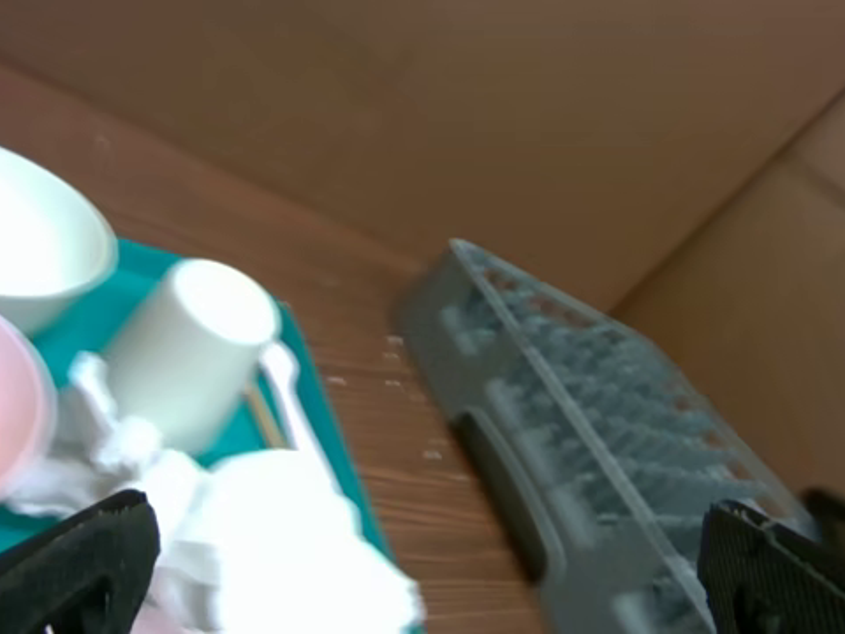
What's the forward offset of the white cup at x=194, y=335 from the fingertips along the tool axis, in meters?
~0.155 m
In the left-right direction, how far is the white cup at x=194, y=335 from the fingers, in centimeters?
10.5 cm left
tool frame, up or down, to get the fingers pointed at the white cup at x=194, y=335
down
